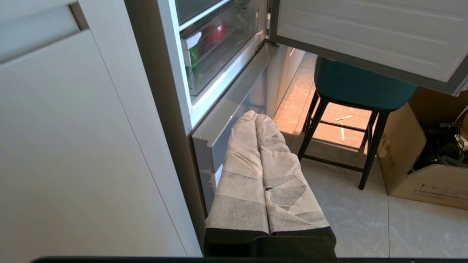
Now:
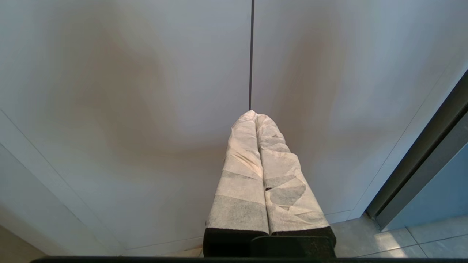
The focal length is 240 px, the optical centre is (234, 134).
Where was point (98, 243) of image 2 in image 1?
out of view
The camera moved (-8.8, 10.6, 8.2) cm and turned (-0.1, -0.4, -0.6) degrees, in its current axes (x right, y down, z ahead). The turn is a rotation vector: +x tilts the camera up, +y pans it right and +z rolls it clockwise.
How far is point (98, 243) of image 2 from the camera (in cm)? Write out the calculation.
In image 1: out of view, so can't triangulate
Depth ≈ 84.9 cm
